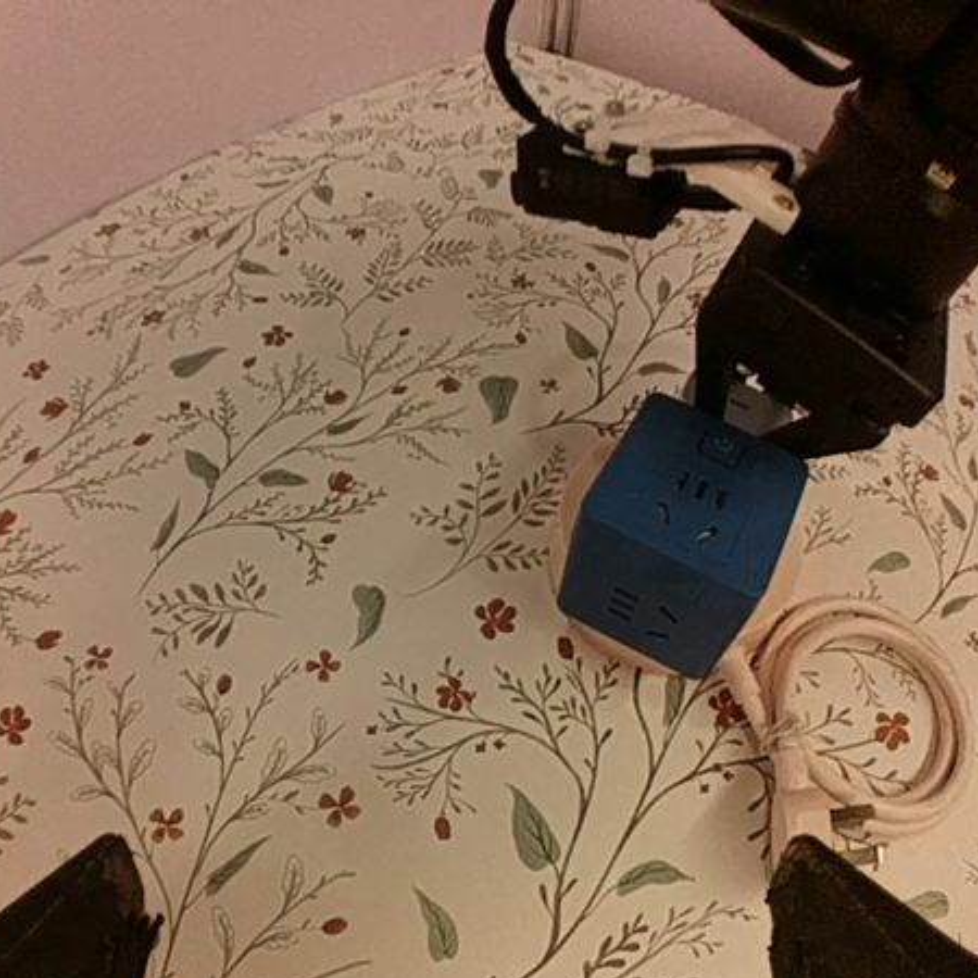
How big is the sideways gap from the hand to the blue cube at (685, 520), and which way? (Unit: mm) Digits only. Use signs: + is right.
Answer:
+65
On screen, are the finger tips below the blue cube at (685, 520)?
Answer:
yes
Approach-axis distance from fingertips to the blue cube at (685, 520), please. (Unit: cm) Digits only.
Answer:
12.2
